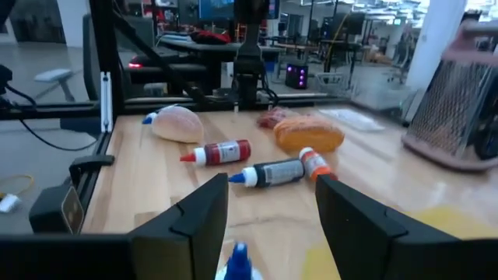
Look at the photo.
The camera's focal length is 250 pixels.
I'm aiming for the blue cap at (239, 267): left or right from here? Going by the photo, left.
